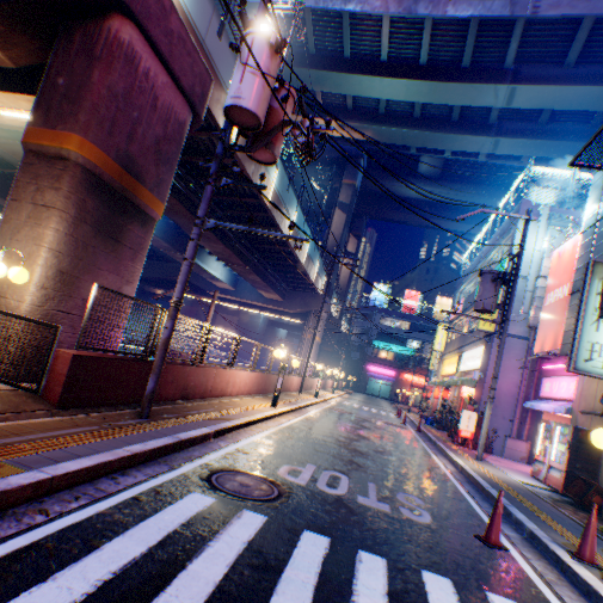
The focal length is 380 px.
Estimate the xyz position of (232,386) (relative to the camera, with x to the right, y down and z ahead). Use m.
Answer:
(-2.54, 3.18, 13.93)

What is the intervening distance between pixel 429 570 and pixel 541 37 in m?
30.8

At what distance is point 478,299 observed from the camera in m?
14.8

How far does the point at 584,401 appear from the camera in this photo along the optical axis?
12.5m

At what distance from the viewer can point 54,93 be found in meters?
8.29

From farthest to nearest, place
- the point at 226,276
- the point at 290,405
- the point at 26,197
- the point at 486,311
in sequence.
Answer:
the point at 226,276, the point at 290,405, the point at 486,311, the point at 26,197

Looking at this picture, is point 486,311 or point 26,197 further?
point 486,311

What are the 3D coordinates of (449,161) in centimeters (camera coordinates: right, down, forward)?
(1542, -1428, 4062)

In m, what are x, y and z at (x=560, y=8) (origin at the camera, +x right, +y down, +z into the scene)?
(14.78, -16.50, 22.83)

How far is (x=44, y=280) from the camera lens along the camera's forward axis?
7729mm

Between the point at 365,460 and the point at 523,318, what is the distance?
42.3ft

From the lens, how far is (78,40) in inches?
333

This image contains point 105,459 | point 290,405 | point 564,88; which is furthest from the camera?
point 564,88

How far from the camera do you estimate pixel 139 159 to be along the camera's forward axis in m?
9.52

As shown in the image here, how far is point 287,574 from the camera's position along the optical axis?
3.48 meters

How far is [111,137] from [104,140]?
0.70 feet

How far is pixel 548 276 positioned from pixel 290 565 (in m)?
18.8

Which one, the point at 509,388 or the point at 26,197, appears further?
the point at 509,388

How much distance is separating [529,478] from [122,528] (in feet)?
44.4

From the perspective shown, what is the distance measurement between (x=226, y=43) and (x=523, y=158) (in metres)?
31.0

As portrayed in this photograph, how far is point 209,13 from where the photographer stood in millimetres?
12388

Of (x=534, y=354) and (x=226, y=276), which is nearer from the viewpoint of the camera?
(x=534, y=354)

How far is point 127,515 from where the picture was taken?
3.91 metres
